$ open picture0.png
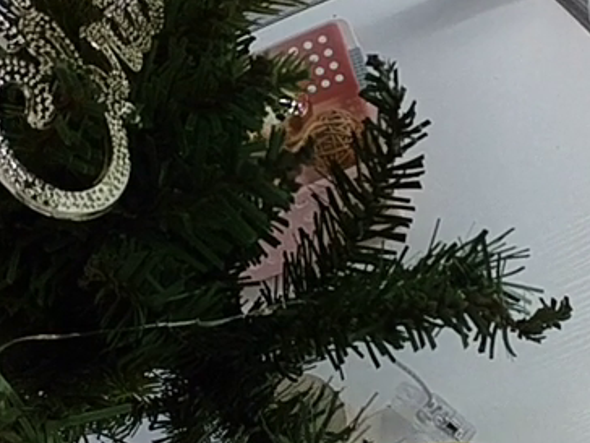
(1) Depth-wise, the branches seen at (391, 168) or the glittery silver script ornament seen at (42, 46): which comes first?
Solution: The glittery silver script ornament.
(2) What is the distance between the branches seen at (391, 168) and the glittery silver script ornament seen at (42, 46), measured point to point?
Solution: 0.115m.
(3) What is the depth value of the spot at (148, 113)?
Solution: 0.104m.
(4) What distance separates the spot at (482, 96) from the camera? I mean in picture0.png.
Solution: 0.472m.
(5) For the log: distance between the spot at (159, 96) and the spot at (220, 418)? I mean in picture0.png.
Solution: 0.093m.
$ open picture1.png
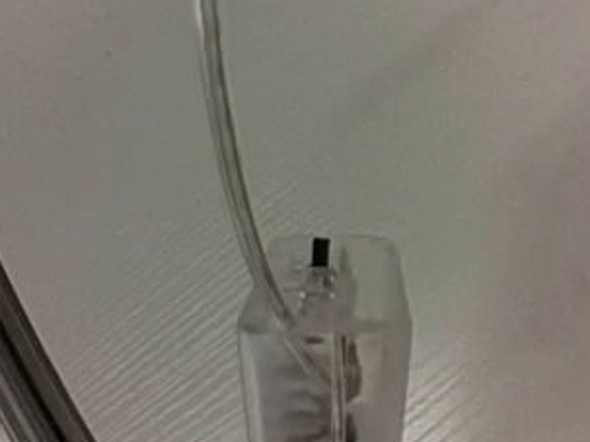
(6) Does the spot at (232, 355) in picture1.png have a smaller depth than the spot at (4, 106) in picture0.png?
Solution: No.
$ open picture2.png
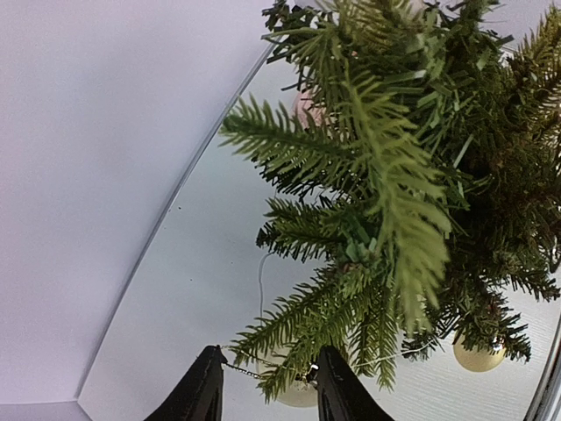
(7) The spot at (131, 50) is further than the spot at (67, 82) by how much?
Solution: 0.068m.
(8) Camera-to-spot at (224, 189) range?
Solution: 0.532m.
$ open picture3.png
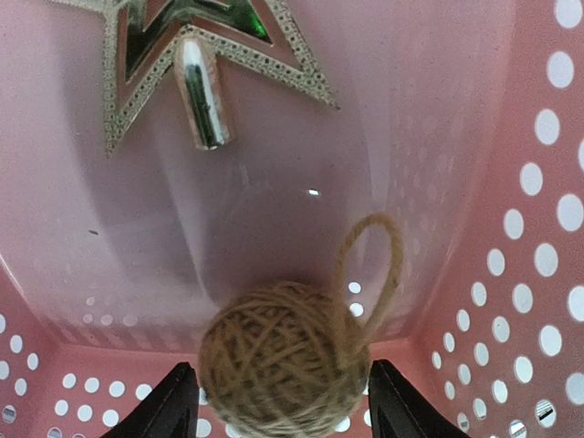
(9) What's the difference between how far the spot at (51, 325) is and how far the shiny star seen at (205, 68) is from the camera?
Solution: 0.061m.
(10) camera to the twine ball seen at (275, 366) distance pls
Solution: 0.084m.
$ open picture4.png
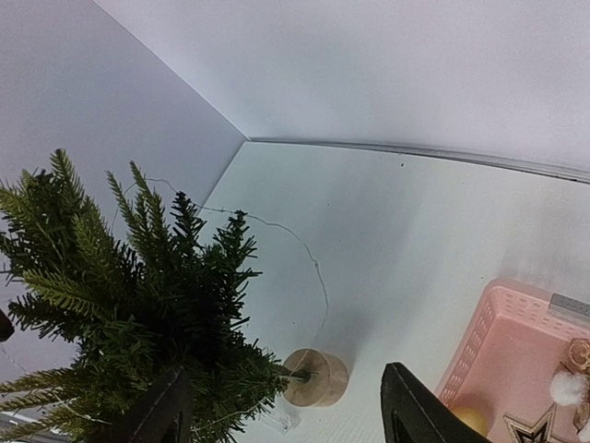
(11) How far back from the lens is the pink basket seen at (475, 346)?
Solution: 0.265m.
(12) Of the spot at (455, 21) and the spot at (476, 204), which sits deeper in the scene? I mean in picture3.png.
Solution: The spot at (476, 204).
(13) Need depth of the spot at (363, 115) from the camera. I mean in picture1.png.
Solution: 0.247m.
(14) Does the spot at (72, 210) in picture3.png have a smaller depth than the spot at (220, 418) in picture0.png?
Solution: Yes.
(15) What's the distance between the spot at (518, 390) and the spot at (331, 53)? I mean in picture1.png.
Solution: 0.143m.
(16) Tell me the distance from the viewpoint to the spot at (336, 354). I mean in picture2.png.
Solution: 0.083m.
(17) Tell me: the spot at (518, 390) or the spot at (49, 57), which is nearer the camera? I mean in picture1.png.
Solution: The spot at (518, 390).
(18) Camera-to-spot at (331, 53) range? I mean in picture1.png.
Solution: 0.254m.
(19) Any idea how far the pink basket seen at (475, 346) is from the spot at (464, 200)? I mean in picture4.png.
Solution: 0.204m.
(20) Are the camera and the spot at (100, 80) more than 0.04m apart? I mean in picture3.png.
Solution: Yes.
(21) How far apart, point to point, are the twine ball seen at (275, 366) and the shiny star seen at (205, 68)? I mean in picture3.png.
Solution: 0.080m.
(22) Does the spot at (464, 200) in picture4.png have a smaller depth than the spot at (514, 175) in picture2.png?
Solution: No.
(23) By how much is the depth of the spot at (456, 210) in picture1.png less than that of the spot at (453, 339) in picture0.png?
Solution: 0.119m.
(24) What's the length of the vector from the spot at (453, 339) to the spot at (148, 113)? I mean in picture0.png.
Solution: 0.298m.
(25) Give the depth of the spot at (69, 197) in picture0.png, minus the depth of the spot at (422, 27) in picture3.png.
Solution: 0.023m.
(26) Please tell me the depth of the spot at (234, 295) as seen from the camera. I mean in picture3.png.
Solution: 0.112m.
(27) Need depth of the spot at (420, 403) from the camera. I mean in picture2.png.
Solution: 0.311m.
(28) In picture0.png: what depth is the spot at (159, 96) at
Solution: 0.107m.
